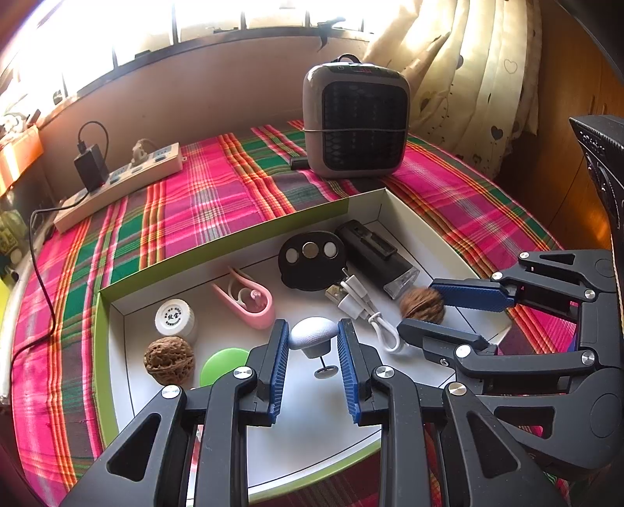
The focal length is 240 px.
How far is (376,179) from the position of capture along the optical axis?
0.263 metres

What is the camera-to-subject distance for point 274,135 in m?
0.371

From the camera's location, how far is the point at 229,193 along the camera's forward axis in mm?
246

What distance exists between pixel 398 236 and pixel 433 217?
0.066 metres

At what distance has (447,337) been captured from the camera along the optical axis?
0.328 ft

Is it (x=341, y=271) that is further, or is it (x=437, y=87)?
(x=437, y=87)

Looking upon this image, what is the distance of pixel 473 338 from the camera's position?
0.089 metres

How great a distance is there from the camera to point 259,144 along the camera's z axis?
1.127 ft

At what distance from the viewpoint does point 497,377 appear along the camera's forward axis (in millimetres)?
66

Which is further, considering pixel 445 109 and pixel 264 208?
pixel 445 109

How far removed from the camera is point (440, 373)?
124 mm

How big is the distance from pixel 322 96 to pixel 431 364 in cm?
23.7

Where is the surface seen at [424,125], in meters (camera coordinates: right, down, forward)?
(0.325, -0.401, 0.553)

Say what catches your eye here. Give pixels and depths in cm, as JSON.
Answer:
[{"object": "white knob", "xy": [314, 335], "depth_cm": 10.6}]

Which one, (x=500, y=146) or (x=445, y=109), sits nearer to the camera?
(x=445, y=109)

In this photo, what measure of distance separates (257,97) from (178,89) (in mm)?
171

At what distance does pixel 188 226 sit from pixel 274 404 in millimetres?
197

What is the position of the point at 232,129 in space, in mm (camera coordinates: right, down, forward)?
(-170, -289, 435)
